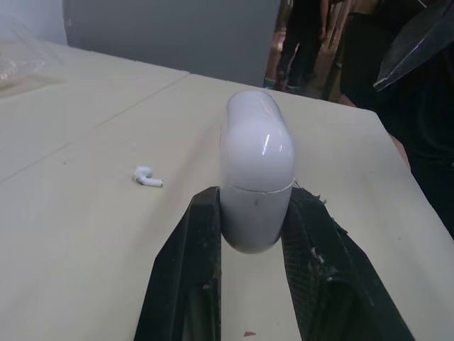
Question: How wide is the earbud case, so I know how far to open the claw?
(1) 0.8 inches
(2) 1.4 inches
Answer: (1) 0.8 inches

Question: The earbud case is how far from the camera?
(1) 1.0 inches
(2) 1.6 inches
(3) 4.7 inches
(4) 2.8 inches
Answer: (4) 2.8 inches

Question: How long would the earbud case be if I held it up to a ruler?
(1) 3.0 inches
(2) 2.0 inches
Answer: (2) 2.0 inches

